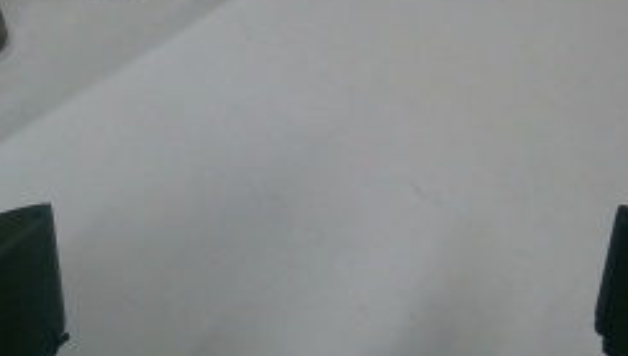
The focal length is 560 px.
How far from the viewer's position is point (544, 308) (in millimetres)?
148

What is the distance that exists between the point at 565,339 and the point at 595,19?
0.15 meters

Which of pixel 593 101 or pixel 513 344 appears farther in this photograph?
pixel 593 101

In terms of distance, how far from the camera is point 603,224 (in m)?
0.17

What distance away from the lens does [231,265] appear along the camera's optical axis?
141 mm

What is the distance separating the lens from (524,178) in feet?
0.57

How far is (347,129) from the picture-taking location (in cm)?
17.5

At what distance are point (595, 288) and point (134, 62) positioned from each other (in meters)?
0.15

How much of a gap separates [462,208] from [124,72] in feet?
0.37

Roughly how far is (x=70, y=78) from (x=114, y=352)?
9.2 centimetres

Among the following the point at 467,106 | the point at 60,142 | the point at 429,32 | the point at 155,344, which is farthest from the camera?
the point at 429,32

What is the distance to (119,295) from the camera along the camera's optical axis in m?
0.13

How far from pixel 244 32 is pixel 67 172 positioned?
81mm

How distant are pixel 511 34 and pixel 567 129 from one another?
4.8cm

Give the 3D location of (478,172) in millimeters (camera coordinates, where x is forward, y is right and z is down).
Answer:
(173, 49, -2)

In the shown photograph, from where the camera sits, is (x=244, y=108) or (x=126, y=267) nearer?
(x=126, y=267)

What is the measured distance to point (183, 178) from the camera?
0.15 m

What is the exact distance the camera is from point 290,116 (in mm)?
175

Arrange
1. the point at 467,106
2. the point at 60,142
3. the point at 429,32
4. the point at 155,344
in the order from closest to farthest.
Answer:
the point at 155,344 → the point at 60,142 → the point at 467,106 → the point at 429,32

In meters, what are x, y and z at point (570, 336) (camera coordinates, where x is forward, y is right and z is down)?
(0.144, 0.064, 0.040)

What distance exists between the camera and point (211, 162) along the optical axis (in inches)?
6.29

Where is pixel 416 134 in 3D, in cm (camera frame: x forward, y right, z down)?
(17.9, 3.2, -1.4)
